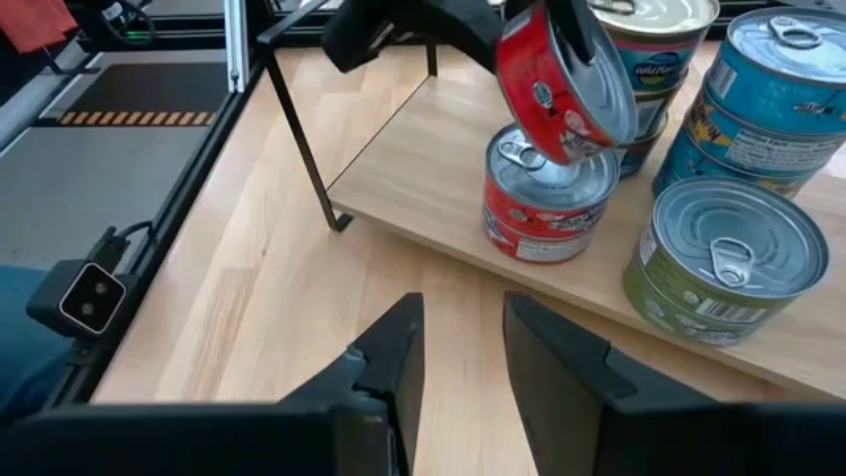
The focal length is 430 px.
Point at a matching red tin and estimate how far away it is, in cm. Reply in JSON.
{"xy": [545, 205], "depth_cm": 25.8}
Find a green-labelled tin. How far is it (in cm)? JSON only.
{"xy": [722, 251], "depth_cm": 23.1}
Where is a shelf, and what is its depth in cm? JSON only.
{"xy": [436, 185], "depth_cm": 35.9}
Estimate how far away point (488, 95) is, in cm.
43.1
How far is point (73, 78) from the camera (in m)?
1.941
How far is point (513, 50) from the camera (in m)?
0.200
